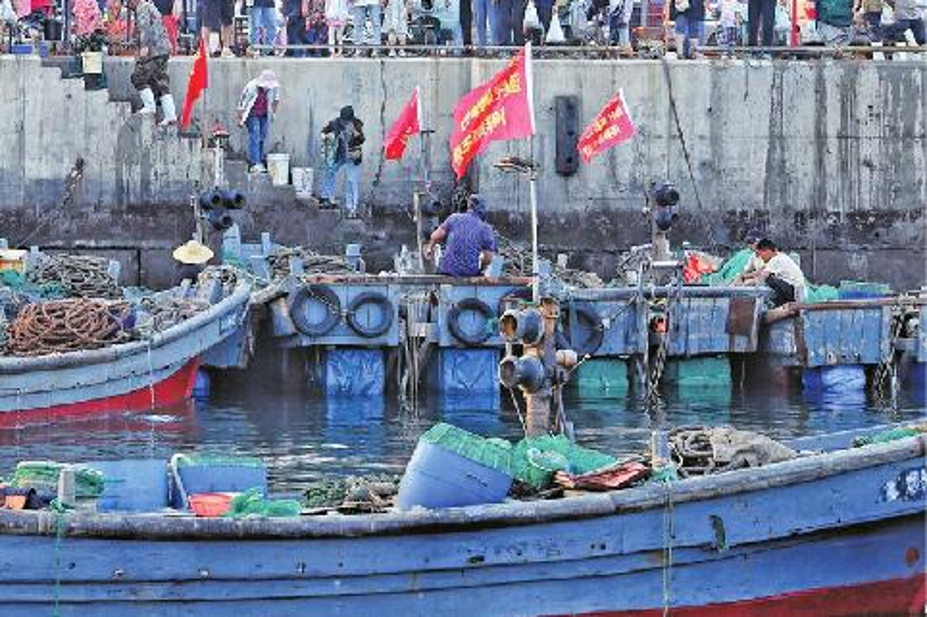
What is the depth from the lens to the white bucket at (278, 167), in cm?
3637.5
